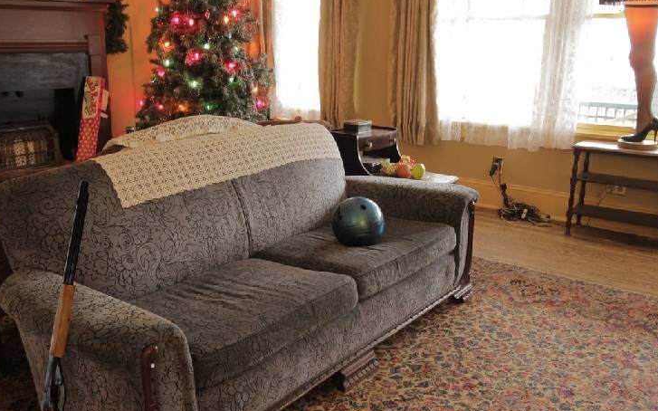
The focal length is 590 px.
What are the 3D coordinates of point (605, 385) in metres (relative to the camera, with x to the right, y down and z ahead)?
(1.09, 0.71, 2.44)

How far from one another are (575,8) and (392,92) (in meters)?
1.55

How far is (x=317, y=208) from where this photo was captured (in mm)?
2996

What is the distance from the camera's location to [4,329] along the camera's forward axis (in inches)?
109

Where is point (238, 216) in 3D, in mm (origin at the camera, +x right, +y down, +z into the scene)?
(-396, 48, 2560)

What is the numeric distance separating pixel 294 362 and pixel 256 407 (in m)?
0.21

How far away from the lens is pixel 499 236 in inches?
169

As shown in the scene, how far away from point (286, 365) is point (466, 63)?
351cm

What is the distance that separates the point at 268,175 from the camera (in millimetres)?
2777

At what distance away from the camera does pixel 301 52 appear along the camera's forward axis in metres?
5.80

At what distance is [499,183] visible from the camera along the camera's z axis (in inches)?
193

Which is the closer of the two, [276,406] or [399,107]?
[276,406]

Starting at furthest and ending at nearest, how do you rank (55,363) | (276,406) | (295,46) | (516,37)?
(295,46) > (516,37) > (276,406) > (55,363)

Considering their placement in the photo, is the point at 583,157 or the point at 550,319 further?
the point at 583,157

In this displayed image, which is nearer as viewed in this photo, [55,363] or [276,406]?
[55,363]

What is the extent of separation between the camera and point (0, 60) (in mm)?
4748

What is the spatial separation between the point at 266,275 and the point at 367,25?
3.62 meters

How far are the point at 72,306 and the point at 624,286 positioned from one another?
299 cm

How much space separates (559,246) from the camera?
4113 millimetres

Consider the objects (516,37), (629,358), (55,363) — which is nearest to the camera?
(55,363)

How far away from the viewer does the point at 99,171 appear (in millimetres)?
2167

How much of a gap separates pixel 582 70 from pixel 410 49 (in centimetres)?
133

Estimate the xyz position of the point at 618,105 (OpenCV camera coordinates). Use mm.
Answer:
(2076, -723, 4402)
